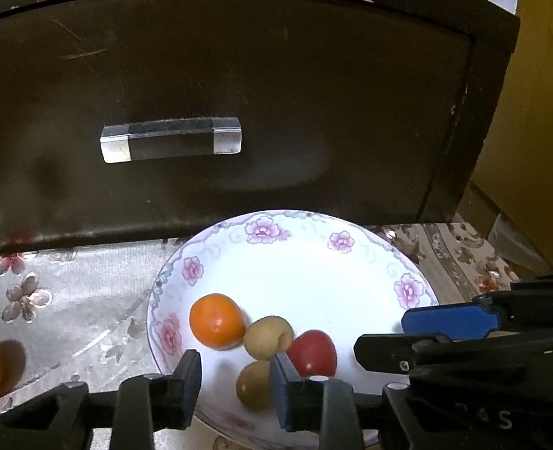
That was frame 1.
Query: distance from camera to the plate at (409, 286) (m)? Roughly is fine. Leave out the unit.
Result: 0.23
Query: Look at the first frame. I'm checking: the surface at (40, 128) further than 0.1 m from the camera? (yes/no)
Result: yes
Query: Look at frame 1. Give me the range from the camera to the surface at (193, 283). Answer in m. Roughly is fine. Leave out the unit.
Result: 0.23
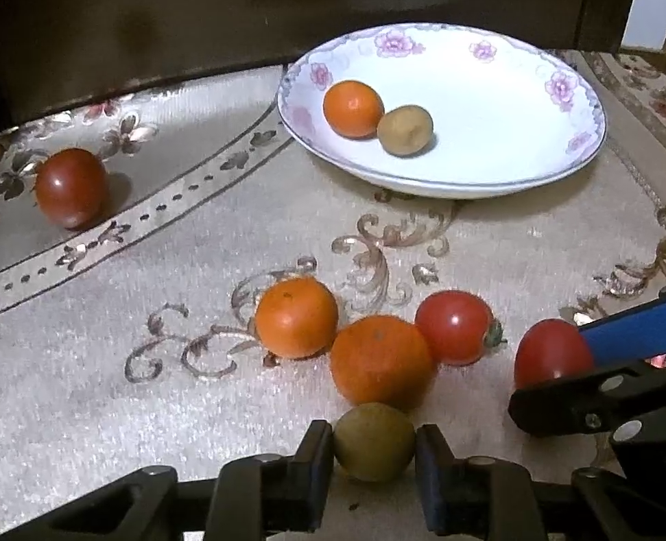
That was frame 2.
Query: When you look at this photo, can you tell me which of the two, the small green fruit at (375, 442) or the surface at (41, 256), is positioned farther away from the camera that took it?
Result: surface at (41, 256)
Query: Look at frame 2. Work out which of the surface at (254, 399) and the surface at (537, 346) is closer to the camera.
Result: surface at (537, 346)
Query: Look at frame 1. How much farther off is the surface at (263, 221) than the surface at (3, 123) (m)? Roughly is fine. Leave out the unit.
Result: 0.08
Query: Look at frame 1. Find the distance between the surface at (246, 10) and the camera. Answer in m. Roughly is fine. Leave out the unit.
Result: 0.19
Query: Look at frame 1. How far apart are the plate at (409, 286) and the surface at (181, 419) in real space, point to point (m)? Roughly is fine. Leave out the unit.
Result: 0.19
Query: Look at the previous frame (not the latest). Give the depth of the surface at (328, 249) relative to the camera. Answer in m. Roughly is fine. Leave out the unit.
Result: 0.27
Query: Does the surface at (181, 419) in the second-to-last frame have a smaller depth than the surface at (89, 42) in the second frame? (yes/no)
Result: yes
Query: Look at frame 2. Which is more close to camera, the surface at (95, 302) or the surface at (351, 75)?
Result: surface at (95, 302)
